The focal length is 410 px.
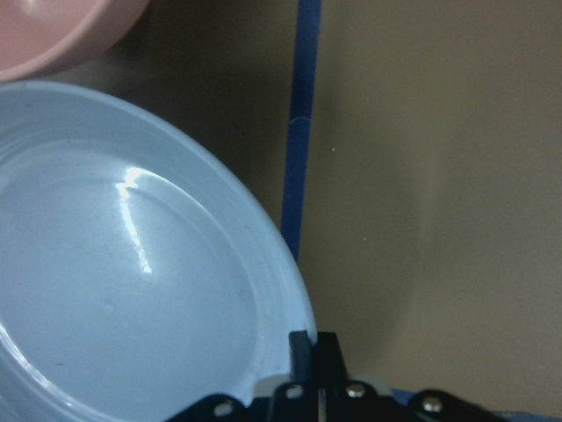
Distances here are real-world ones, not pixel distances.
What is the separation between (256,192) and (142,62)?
79 millimetres

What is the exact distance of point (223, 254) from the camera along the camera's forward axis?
6.63 inches

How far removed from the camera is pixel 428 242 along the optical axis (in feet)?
0.61

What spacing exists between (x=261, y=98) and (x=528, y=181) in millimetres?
122

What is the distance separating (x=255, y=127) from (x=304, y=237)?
57mm

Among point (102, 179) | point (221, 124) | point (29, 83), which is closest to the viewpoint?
point (29, 83)

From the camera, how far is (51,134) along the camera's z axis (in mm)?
160

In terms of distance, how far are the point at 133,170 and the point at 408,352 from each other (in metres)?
0.15

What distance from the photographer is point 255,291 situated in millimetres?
168

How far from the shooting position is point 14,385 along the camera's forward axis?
0.20m

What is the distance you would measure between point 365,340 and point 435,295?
41 millimetres

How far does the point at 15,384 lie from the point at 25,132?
0.424 feet

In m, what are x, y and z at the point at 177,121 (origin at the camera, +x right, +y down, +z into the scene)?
(-0.049, -0.042, 0.192)

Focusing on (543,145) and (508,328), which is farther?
(508,328)

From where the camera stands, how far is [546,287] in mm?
185

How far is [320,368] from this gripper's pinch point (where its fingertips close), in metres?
0.03

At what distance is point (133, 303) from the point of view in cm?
18.3

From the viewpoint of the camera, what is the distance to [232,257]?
0.17m

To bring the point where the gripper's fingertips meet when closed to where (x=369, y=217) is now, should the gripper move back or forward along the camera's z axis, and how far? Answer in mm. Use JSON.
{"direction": "forward", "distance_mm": 28}

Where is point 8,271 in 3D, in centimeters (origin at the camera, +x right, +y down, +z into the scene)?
(-12.6, 2.8, 18.6)

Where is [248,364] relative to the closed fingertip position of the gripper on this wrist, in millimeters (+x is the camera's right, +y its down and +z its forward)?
(-27, 9, 19)

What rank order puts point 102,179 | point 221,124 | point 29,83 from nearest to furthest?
1. point 29,83
2. point 102,179
3. point 221,124

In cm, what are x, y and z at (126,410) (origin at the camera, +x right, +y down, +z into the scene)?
(-7.5, 9.6, 19.7)

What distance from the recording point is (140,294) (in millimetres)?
181

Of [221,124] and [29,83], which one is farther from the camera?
[221,124]

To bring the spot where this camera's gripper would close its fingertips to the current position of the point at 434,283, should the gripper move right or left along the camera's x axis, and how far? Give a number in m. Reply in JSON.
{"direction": "right", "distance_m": 0.059}
